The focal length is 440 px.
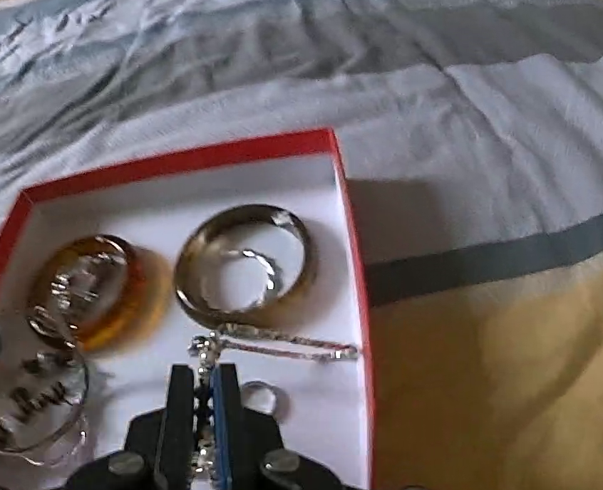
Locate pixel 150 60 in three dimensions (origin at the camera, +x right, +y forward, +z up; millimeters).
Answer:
(-152, 419, 200)

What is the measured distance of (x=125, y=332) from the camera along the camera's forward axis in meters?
0.209

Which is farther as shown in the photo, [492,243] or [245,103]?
[245,103]

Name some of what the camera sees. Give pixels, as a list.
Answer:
- grey-brown bangle [244, 256]

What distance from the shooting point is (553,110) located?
27.9 cm

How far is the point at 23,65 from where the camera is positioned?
514 mm

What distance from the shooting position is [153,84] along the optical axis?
37.8cm

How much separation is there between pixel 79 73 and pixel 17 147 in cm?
15.1

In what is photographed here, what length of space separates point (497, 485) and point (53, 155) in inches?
15.21

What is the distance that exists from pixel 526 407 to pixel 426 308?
0.067 metres

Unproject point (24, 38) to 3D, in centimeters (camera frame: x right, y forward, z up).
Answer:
(-49.7, 63.8, 40.6)

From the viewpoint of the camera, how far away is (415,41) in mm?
367

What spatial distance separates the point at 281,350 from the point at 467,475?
0.101 meters

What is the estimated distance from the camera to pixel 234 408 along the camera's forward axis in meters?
0.095

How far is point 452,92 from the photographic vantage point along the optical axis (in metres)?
0.304

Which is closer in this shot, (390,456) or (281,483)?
(281,483)

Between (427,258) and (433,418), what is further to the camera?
(427,258)

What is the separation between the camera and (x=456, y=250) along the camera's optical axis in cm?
21.8
